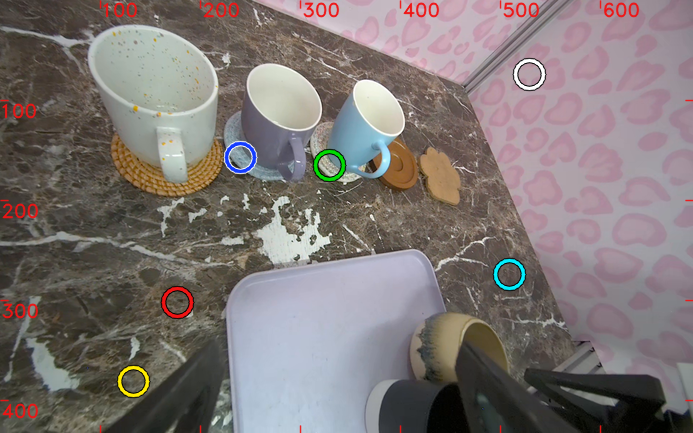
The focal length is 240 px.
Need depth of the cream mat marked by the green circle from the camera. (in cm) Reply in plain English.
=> That's 38.0 centimeters.
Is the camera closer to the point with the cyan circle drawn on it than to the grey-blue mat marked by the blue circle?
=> No
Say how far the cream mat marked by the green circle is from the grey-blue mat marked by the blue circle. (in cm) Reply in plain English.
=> Just about 13.1 centimeters.
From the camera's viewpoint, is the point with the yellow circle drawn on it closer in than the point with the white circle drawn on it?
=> Yes
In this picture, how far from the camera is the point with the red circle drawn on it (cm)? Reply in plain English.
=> Close to 23.7 centimeters.
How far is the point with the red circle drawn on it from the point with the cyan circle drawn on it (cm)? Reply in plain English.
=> 58.7 centimeters
